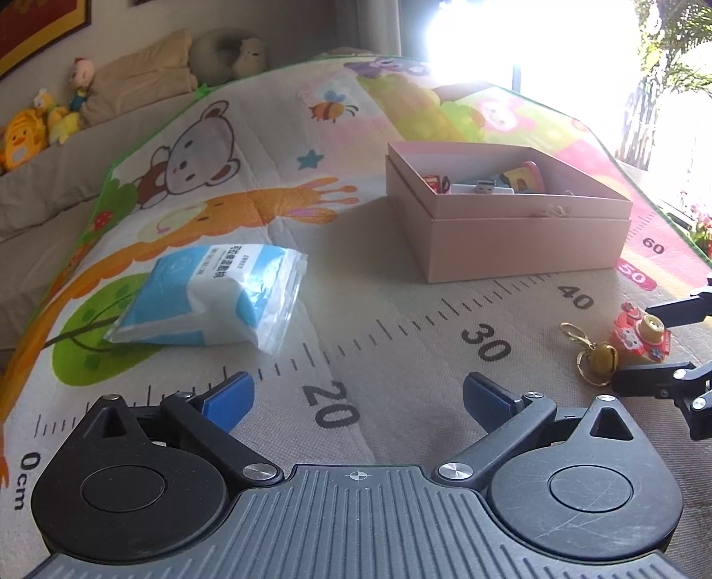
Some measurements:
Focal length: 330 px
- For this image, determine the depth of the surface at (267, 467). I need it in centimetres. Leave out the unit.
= 6.2
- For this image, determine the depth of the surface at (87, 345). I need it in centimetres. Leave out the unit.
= 19.2
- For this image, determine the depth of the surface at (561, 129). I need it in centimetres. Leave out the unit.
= 45.6
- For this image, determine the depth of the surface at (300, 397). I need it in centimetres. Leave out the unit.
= 16.2
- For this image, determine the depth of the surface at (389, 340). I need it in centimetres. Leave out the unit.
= 19.4
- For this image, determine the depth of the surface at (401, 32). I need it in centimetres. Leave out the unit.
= 79.4
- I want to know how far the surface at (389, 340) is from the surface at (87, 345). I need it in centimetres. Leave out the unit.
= 22.8
